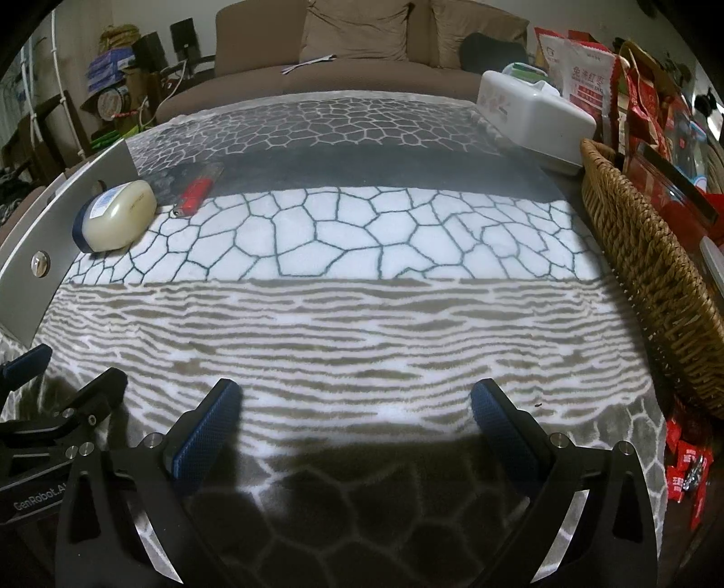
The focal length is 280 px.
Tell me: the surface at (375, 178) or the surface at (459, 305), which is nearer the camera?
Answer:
surface at (459, 305)
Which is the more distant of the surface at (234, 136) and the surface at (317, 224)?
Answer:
surface at (234, 136)
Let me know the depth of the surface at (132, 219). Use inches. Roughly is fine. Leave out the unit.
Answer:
6
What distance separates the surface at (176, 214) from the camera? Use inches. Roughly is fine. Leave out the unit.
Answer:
8
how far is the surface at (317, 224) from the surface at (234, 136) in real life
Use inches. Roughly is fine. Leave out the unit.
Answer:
10
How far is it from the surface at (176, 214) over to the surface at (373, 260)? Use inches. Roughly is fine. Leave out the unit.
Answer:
7
